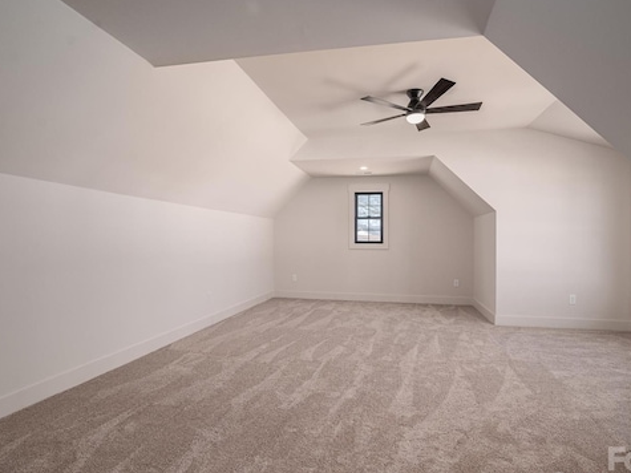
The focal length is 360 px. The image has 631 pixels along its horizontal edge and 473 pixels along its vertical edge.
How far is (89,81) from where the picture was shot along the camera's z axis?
2265mm

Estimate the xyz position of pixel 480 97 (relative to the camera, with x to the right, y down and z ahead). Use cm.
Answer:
(169, -142, 370)

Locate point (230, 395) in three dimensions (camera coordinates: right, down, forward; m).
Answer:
(-0.62, 1.16, 2.64)

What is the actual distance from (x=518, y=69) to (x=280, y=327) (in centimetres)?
372

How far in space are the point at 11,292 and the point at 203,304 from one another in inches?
94.8

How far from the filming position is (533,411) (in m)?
2.39

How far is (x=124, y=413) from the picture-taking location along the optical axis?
237 cm

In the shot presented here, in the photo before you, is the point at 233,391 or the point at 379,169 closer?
the point at 233,391

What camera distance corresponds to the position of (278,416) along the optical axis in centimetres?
232

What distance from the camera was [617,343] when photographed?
393cm

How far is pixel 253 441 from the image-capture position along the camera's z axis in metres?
2.03

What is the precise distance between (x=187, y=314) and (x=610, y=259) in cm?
523

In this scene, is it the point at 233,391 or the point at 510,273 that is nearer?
the point at 233,391

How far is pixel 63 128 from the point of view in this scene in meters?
2.40

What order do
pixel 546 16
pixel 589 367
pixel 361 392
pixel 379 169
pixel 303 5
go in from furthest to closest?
pixel 379 169, pixel 589 367, pixel 361 392, pixel 303 5, pixel 546 16

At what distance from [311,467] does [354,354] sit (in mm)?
1828

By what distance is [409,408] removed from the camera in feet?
7.99

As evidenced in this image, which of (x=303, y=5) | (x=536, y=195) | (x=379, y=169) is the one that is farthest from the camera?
(x=379, y=169)

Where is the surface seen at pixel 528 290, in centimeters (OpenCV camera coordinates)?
(279, 71, 469)

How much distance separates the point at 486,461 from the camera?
6.05 feet

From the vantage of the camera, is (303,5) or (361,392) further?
(361,392)

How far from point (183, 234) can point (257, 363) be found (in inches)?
72.7

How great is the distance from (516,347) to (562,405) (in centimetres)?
141
